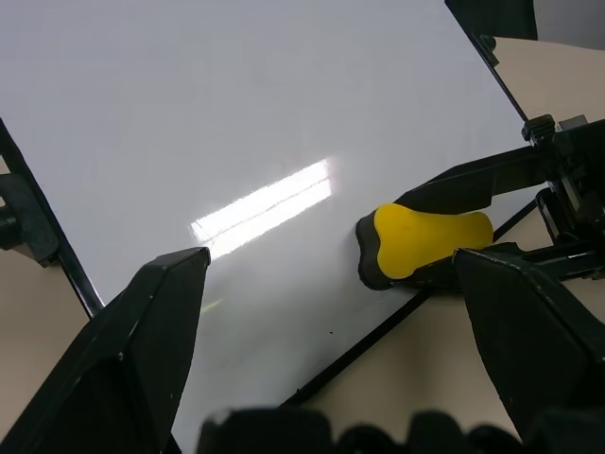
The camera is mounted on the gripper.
camera to the surface at (459, 275) longer than camera to the surface at (156, 293)?
yes
What depth would a depth sensor at the camera report for the surface at (559, 288)? I need it in cm. A rough figure will do.
7 centimetres
is the surface at (544, 404) nearer to camera compared to the eraser seen at (425, 241)
yes
From the camera, how far is the surface at (98, 73)? I need it in cm. A rough figure will do.
15 centimetres
Say the depth of the surface at (335, 233). I need it in cm. A rough figure will do.
17 centimetres
From the camera, how far is the surface at (600, 357)? I need it in cm. A rough figure will do.
6 centimetres
Tell me how far it is between the eraser seen at (425, 241) and the surface at (335, 233). I need it in cm. A rough figure will do.
4 centimetres
how far apart the surface at (459, 275) and the surface at (600, 357)
I need it in cm. A rough figure will do.
5 centimetres
